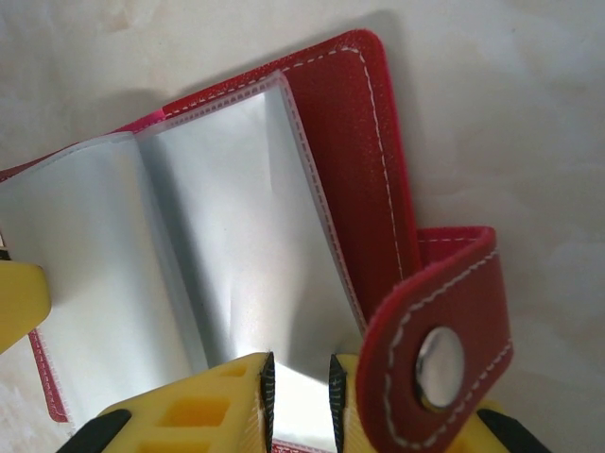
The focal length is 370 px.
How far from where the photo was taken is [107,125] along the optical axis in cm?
11.8

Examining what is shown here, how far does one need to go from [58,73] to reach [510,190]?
5.53 inches

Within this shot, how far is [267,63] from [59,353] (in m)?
0.116

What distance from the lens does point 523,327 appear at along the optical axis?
74 millimetres

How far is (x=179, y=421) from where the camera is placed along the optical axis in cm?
6.8

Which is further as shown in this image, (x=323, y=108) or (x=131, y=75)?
(x=131, y=75)

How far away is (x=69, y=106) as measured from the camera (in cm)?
12.4

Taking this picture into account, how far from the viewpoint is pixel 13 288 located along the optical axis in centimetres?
9.5

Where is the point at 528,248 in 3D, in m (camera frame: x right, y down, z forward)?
(0.043, 0.003, 0.070)

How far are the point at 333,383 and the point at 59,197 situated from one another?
8.5cm

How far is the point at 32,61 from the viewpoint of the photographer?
0.422 feet

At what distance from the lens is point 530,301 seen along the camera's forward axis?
0.236 feet

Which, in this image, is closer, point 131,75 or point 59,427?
point 131,75

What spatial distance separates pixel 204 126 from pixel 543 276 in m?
0.081

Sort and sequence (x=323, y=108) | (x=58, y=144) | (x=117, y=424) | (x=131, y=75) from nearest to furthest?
(x=117, y=424)
(x=323, y=108)
(x=131, y=75)
(x=58, y=144)

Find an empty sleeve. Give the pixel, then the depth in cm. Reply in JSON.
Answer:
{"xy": [217, 236], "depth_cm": 9.7}

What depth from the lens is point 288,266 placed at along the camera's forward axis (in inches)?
3.53

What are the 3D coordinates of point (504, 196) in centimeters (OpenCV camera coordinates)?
(3.8, -0.6, 7.1)
